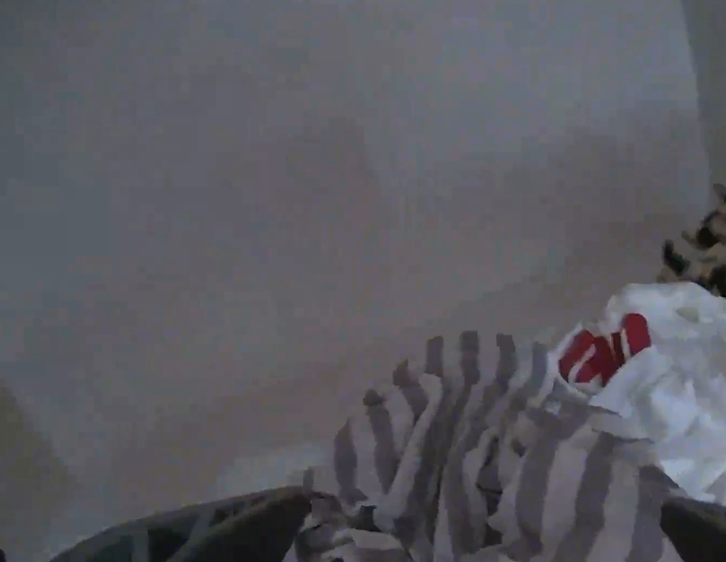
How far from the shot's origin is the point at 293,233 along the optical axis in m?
0.640

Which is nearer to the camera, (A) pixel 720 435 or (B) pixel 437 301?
(A) pixel 720 435

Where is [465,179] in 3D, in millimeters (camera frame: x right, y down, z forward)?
(122, -128, 659)

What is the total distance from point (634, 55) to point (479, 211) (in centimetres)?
29.9

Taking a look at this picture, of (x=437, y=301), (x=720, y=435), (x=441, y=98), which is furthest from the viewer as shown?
(x=437, y=301)

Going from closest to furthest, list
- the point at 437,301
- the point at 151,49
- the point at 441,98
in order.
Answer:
1. the point at 151,49
2. the point at 441,98
3. the point at 437,301

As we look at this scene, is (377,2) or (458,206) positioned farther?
(458,206)

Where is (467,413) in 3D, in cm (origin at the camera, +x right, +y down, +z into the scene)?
(6.3, 8.3, 32.6)

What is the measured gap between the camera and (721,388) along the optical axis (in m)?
0.254

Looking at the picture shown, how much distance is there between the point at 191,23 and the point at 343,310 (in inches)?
13.77

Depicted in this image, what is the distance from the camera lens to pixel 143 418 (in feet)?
2.144

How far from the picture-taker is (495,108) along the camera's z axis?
648 mm

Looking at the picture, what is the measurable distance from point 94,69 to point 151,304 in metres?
0.253

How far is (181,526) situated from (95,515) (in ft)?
1.813

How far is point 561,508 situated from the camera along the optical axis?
216mm

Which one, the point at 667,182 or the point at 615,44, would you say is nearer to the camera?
the point at 615,44

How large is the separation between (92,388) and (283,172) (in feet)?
1.087

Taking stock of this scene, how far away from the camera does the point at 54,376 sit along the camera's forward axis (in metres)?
0.626

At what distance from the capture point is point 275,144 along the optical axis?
0.618m

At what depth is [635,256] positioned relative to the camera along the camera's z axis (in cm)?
61.8

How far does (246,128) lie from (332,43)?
0.132 metres

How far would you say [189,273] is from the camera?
2.067 feet

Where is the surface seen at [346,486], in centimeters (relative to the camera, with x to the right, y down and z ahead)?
(-1.3, 11.7, 30.1)
